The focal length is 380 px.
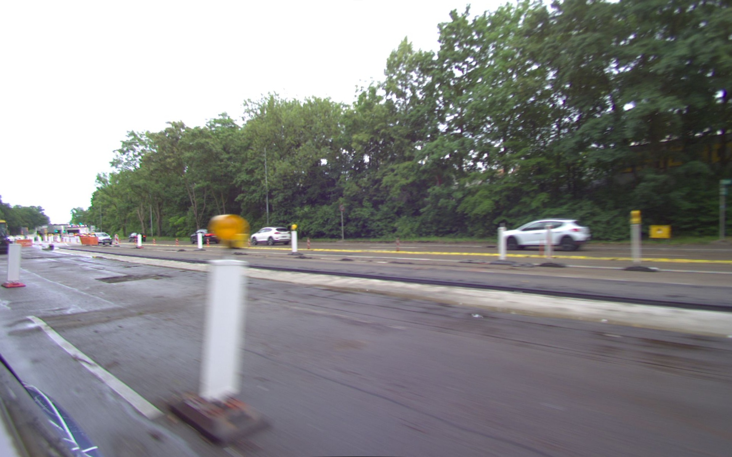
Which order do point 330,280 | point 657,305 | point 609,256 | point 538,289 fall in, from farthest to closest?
1. point 609,256
2. point 330,280
3. point 538,289
4. point 657,305

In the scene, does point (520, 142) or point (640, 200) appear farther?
point (520, 142)

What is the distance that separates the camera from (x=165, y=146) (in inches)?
1888

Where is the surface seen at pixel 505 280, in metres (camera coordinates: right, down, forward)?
(3.48, 1.24, 9.10)

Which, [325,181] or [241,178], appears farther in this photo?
[241,178]

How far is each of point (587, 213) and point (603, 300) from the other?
52.6 feet

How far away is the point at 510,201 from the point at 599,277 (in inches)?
628

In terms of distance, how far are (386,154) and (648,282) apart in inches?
1198

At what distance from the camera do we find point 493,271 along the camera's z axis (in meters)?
10.7

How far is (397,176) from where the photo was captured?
29533 millimetres

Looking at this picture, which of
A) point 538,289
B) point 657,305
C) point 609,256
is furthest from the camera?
point 609,256

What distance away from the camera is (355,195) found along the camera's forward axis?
33.3m

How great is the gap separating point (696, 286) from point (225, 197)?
5134 centimetres

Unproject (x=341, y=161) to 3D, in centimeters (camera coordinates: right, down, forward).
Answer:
(-195, -681, 4035)

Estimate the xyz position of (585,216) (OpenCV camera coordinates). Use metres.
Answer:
(10.52, -0.46, 17.77)

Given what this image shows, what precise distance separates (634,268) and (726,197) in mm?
13621

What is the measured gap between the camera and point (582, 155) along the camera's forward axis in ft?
65.9

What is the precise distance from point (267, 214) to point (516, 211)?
3220 cm

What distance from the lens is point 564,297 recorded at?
24.4 ft

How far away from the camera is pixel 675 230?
19.9 m

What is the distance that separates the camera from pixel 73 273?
15.2 metres

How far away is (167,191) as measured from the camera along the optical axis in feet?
202

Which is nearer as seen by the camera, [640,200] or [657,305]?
[657,305]
